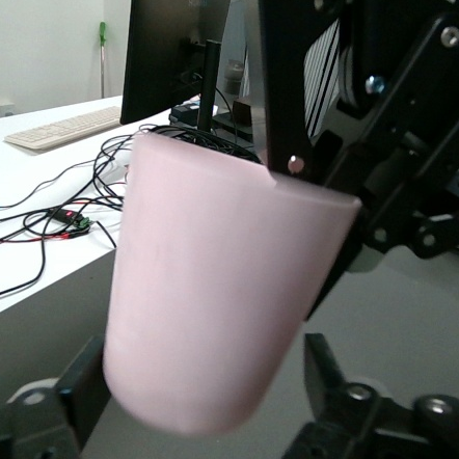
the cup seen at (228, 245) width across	5.5 centimetres
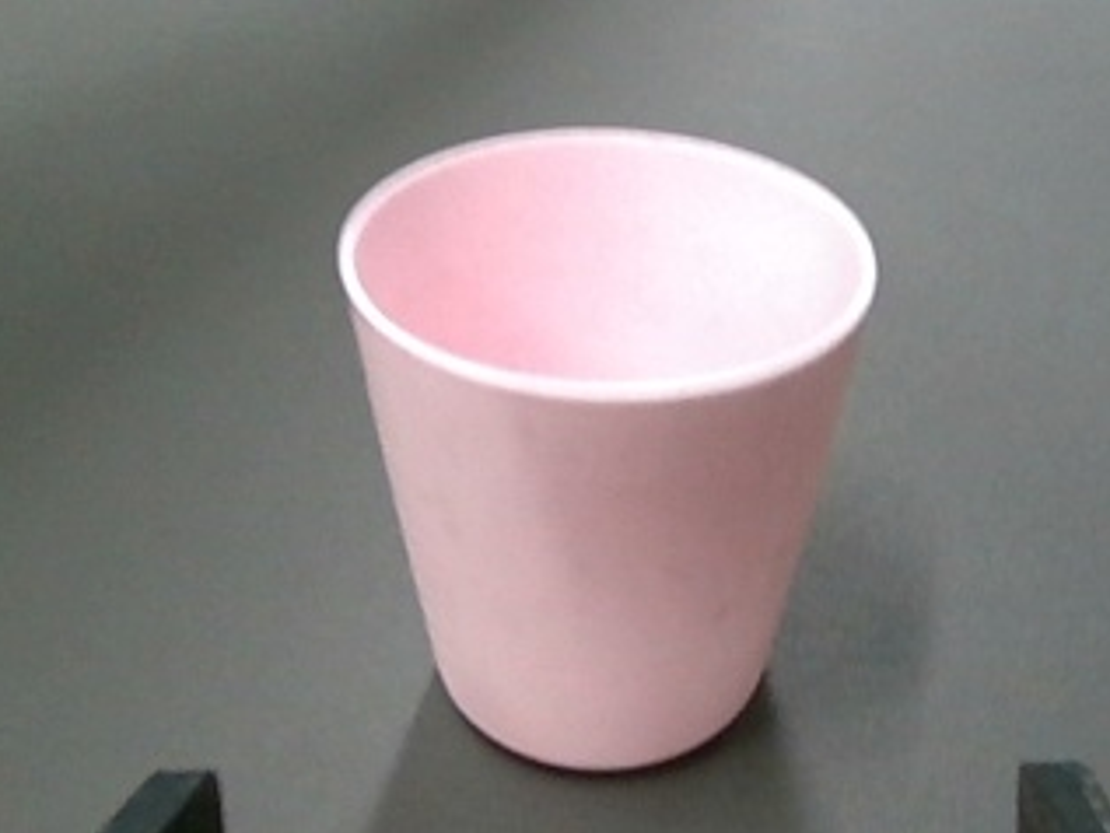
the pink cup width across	6.5 centimetres
